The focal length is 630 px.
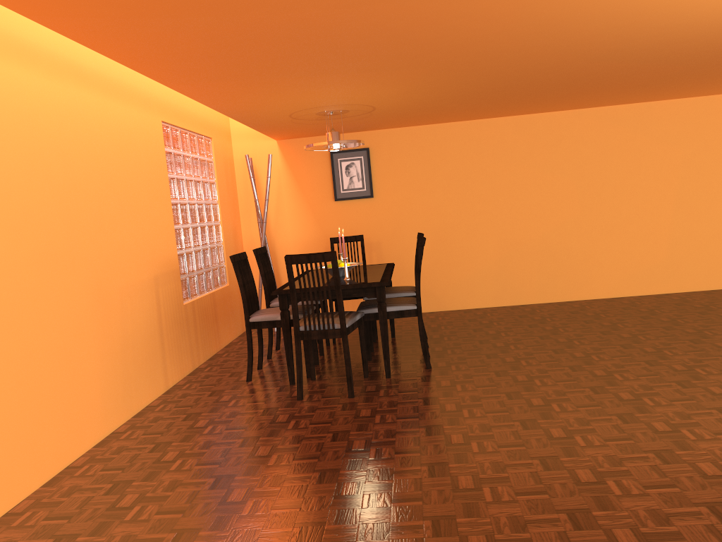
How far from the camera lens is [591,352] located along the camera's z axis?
386cm

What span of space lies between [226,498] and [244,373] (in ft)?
6.18

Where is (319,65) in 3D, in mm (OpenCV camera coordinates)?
(-203, -994, 3025)

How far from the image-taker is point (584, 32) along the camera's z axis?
2874mm

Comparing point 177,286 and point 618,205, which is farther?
point 618,205

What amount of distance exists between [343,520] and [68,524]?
98 cm

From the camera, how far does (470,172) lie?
18.7 feet

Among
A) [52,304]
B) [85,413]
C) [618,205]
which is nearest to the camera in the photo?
[52,304]

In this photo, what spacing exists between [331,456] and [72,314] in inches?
54.1

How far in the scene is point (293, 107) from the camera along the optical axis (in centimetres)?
414

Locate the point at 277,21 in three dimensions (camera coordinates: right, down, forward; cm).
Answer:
(-31, -91, 229)

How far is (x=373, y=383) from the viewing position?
3.62 metres

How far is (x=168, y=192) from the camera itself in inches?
165

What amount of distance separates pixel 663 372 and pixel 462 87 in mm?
2060

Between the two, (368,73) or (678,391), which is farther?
(368,73)

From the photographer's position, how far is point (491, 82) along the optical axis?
3906 mm

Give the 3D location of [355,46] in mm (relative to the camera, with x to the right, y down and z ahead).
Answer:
(-26, -983, 2737)

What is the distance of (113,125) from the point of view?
3.47 m

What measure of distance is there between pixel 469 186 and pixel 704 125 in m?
2.10

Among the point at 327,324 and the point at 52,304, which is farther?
the point at 327,324

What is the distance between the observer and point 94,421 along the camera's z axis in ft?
9.90

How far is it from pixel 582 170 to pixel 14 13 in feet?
14.9

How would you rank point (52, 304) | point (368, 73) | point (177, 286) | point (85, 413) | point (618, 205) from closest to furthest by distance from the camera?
point (52, 304) < point (85, 413) < point (368, 73) < point (177, 286) < point (618, 205)
